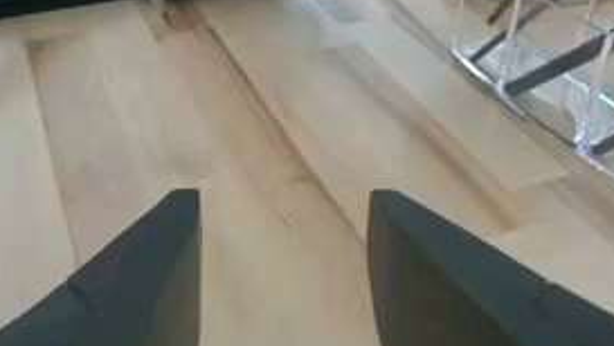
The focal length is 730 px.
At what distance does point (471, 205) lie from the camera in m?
0.404

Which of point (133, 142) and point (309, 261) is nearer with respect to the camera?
point (309, 261)

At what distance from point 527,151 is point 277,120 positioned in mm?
148

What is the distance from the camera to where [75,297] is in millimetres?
69

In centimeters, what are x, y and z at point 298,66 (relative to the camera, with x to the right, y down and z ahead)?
(-0.7, -7.4, 50.4)

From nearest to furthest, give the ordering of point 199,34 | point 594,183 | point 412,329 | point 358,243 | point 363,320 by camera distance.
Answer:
point 412,329 < point 363,320 < point 358,243 < point 594,183 < point 199,34

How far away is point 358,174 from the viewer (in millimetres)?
419

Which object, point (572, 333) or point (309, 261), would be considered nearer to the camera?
point (572, 333)

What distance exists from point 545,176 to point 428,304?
359 millimetres

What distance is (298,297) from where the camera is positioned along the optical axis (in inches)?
13.63

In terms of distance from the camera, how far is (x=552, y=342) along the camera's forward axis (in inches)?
2.69

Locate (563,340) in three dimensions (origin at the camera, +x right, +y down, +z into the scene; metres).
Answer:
(0.022, 0.014, 0.069)

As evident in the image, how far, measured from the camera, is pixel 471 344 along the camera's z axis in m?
0.078

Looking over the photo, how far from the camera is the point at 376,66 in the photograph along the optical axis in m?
0.509

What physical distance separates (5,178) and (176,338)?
0.355 metres

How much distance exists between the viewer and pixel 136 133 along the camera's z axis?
435 mm

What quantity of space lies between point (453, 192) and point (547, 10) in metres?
0.150
